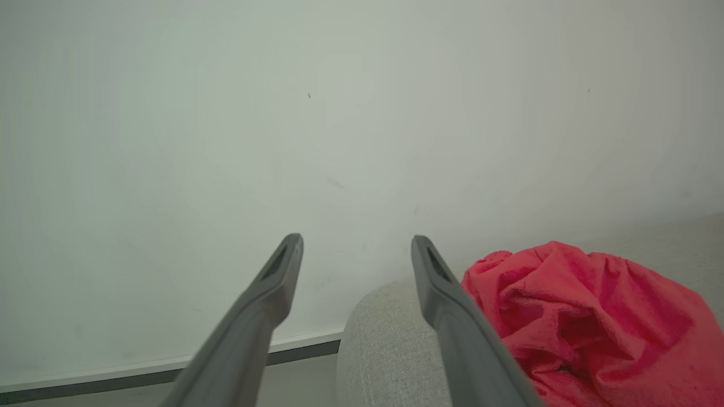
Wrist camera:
Length of the straight line joining the surface at (x=591, y=330) and the surface at (x=171, y=40)? -> 62.3 cm
Of the two, the surface at (x=591, y=330) and the surface at (x=45, y=185), which one is farther back? -> the surface at (x=45, y=185)
In three-dimensional space, how far apart are the surface at (x=143, y=35) and the surface at (x=626, y=342)? -> 66.4 cm
Estimate depth: the surface at (x=171, y=40). -> 42.7 cm
Any idea how far the surface at (x=406, y=324) is from the surface at (x=45, y=185)? -> 67.4 cm
